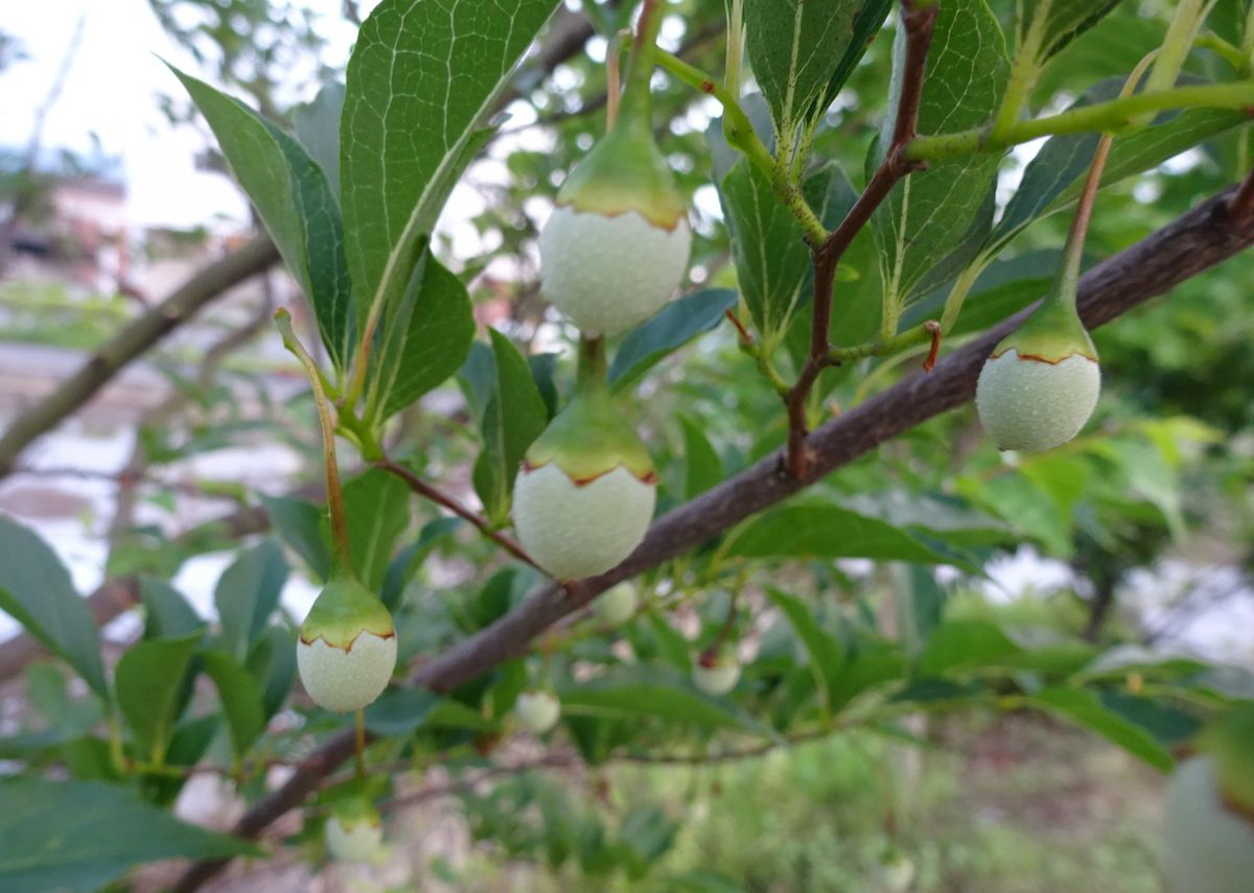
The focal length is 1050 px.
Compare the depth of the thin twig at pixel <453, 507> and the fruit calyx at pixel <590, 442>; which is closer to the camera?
the fruit calyx
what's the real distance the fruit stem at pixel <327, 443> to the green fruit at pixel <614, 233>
0.028 m
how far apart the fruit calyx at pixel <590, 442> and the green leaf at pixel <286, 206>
0.033 m
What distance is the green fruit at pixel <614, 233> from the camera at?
0.069 m
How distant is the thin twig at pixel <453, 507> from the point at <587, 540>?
0.028 m
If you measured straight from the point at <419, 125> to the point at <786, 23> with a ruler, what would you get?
0.029 m
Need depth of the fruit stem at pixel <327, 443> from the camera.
0.080 m
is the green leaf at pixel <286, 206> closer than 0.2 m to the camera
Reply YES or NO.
YES
